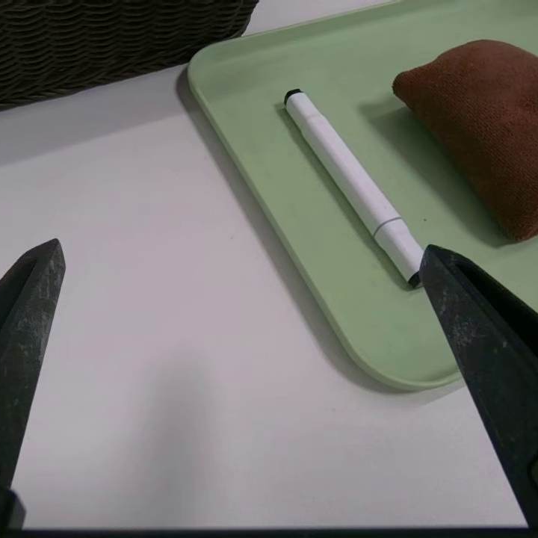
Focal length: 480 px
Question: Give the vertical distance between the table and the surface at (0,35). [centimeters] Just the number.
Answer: 6.3

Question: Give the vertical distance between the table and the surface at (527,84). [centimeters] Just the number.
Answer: 5.6

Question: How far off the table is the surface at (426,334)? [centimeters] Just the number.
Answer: 0.0

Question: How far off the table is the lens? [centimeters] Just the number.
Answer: 22.2

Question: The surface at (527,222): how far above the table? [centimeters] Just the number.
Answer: 2.4

